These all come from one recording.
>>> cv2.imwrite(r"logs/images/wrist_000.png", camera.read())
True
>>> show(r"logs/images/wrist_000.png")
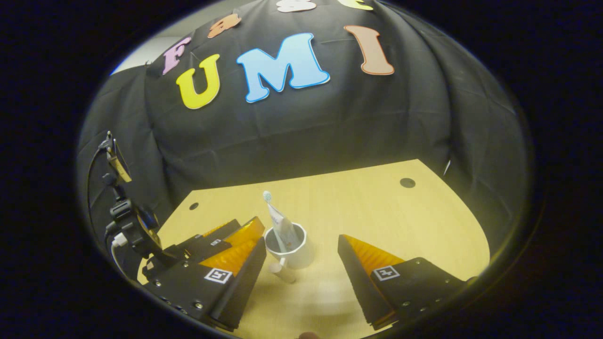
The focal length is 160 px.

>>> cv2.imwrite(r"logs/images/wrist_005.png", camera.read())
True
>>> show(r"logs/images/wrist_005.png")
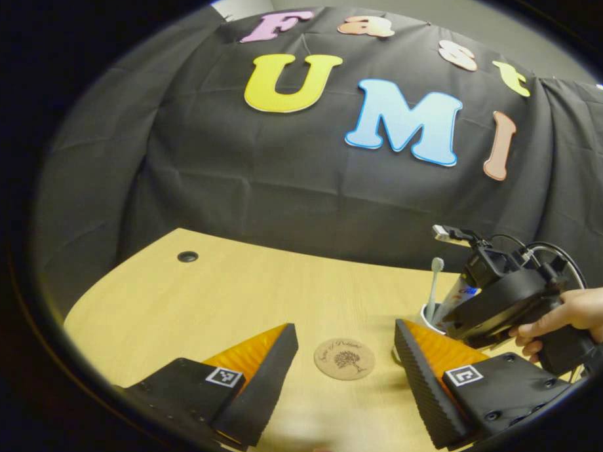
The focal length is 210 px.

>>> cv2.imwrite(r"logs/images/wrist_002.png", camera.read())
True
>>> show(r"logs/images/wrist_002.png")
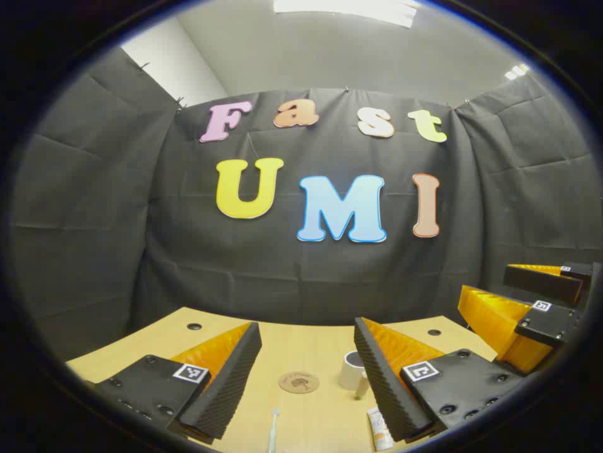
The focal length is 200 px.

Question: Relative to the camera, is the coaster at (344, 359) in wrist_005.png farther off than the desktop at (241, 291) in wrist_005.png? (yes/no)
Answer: No

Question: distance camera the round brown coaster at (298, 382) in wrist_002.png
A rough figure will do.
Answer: ~15 in

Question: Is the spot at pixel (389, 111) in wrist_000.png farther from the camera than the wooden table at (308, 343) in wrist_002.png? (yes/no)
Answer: No

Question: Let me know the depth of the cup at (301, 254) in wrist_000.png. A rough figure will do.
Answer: ~9 in

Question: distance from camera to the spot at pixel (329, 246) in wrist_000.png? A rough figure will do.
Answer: ~12 in

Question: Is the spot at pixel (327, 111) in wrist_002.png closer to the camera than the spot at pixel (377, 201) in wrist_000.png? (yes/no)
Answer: No

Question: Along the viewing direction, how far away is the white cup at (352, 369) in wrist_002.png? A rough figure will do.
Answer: ~13 in

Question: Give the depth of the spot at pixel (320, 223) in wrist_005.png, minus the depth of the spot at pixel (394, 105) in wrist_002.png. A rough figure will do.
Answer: -11 in

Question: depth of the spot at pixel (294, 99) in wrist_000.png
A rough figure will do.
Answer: ~21 in

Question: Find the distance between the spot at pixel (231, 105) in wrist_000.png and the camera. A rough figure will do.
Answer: ~22 in

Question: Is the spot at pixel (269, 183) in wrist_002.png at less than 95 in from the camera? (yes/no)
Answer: Yes

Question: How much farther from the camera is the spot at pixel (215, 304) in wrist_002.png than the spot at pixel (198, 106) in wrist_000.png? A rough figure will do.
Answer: 13 in

